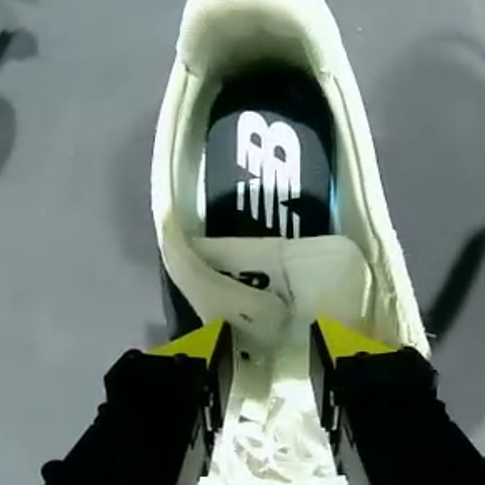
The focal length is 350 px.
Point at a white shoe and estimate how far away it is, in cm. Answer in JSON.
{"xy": [332, 260], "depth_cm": 11.3}
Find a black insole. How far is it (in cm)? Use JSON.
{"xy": [269, 150], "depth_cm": 15.5}
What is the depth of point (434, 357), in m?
0.192
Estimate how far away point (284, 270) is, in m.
0.114
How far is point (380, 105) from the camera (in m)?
0.203
